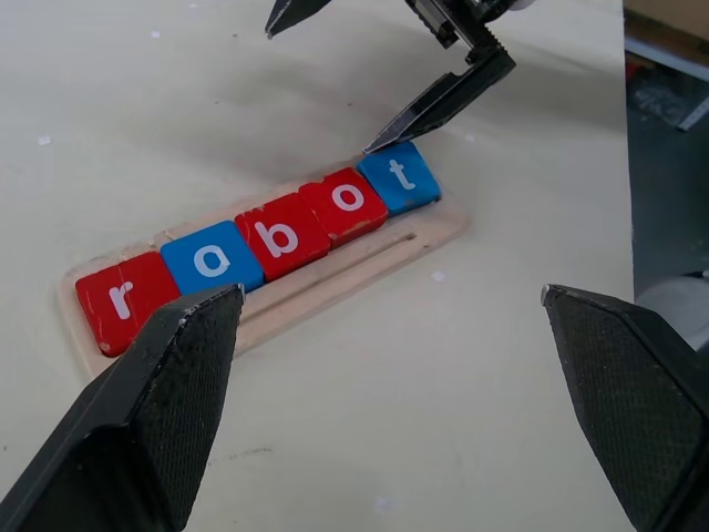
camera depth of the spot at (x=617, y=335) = 77 mm.
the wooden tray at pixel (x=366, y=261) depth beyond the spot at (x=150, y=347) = 123 mm.
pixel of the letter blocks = (x=278, y=235)
